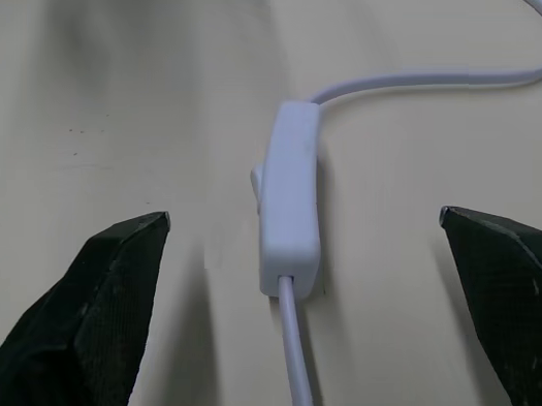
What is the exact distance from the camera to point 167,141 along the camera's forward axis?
0.502 feet

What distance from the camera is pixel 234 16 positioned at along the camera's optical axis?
0.19 metres

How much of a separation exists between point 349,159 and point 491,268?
2.91 inches

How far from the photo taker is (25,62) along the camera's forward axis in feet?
0.58

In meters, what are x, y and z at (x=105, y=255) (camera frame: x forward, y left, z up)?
(0.071, 0.029, -0.009)

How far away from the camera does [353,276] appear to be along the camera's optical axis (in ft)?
0.41

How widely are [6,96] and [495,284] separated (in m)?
0.19

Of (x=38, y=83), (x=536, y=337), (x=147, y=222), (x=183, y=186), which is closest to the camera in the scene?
(x=536, y=337)

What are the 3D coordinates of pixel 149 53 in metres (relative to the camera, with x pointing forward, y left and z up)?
(0.179, 0.055, 0.067)

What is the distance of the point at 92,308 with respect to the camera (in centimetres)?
6.1

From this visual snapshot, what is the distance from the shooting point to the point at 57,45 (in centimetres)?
18.2

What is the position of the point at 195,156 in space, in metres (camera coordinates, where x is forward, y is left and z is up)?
(0.149, 0.028, 0.017)

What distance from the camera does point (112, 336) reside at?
0.07 meters

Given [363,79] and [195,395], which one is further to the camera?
[363,79]

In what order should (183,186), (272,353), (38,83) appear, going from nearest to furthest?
(272,353) → (183,186) → (38,83)

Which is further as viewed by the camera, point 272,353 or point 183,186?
point 183,186

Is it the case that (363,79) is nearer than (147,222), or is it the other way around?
(147,222)

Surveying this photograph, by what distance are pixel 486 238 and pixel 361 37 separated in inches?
5.17

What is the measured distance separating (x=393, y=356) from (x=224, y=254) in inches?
2.24

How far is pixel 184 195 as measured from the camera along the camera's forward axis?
0.460 feet

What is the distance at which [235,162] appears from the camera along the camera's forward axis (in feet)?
0.48

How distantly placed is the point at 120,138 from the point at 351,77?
97 mm

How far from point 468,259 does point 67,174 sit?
0.431ft
